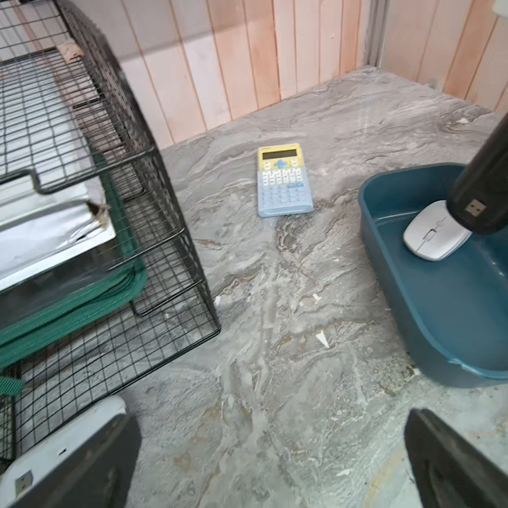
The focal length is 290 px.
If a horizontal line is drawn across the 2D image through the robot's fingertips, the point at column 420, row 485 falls below it.
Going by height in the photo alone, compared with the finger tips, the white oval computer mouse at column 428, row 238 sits higher.
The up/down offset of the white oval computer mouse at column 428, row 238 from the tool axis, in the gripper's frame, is 46 mm down.
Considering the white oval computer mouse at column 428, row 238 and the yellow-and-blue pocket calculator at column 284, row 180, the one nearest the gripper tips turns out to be the white oval computer mouse.
